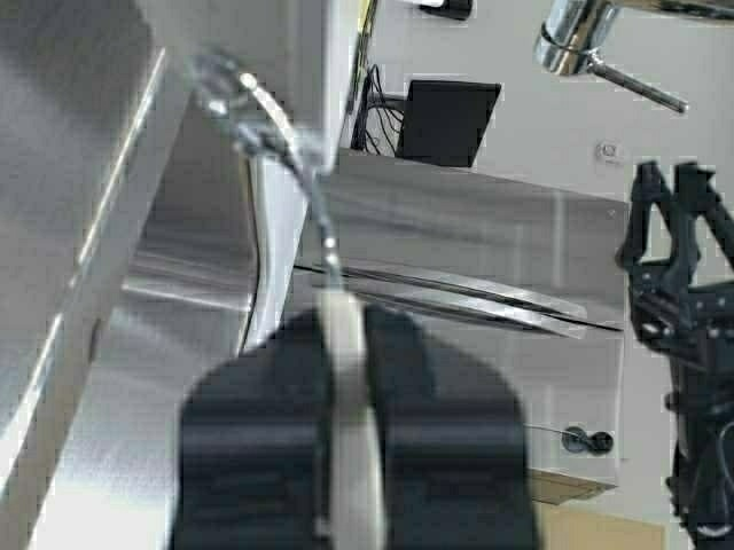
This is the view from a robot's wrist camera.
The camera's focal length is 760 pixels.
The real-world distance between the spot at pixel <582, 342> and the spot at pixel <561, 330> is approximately 0.07 metres.
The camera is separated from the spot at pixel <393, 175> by 2.46 metres.
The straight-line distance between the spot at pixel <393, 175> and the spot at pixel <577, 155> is 1.41 metres.
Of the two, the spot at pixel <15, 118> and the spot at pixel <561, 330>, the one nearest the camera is the spot at pixel <15, 118>.
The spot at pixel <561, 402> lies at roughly 2.12 metres from the camera.
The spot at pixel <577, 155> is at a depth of 3.52 metres.
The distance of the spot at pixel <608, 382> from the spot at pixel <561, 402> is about 0.16 metres.
